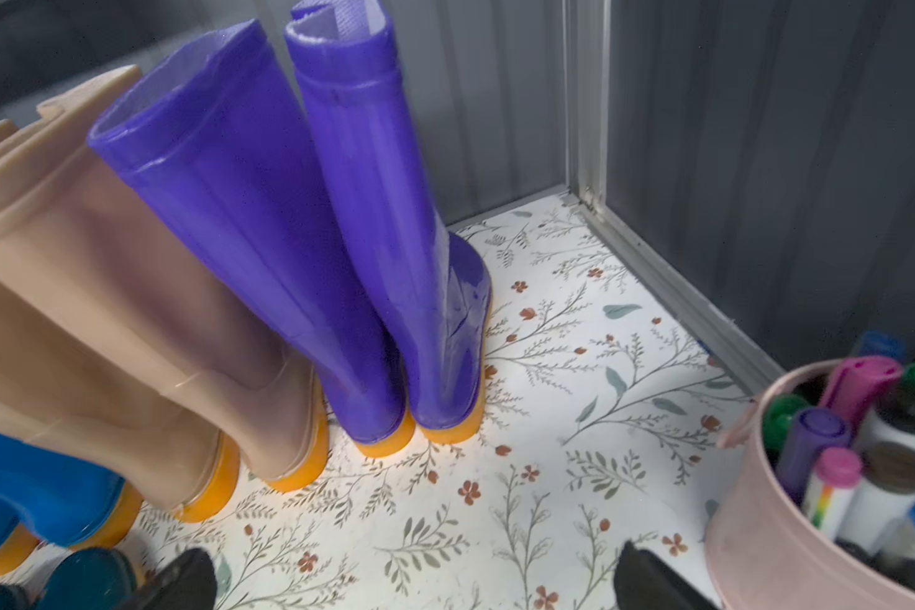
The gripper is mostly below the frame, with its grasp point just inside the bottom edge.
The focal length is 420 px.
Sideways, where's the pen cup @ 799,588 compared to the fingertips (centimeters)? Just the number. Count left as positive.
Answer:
-15.3
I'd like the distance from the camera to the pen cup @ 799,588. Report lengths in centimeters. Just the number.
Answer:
17.0
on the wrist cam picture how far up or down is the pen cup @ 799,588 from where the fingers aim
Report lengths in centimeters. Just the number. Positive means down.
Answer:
7.4
